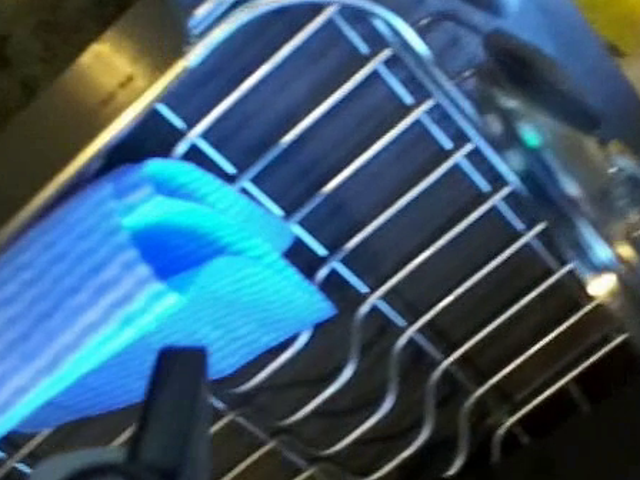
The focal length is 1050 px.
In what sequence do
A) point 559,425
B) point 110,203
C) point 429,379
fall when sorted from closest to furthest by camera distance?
1. point 110,203
2. point 429,379
3. point 559,425

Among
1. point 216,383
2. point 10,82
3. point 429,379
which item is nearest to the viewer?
point 10,82

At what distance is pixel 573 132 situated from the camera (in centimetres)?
33.3

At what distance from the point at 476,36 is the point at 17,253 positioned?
0.182 meters

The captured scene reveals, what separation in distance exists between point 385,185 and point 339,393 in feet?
0.346

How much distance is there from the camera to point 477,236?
1.594 ft

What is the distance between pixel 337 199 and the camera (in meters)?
0.452

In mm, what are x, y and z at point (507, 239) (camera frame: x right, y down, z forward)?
(87, 0, 490)

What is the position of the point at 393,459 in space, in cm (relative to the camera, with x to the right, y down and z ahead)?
(3.6, 10.8, 51.5)

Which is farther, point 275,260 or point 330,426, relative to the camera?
point 330,426

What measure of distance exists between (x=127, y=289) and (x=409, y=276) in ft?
0.669

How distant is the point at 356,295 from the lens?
1.570 feet

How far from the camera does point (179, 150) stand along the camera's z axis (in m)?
0.414

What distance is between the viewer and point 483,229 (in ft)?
1.588

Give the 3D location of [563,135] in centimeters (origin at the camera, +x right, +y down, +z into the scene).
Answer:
(7.6, -3.3, 33.1)

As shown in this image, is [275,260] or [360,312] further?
[360,312]

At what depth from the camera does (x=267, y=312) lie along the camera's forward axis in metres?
0.399

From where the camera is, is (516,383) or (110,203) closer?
(110,203)

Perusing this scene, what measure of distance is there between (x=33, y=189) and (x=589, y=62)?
10.17 inches

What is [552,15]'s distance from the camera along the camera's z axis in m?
0.454

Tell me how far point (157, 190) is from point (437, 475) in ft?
0.852

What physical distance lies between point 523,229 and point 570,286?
1.89 inches

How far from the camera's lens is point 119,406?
0.459 meters
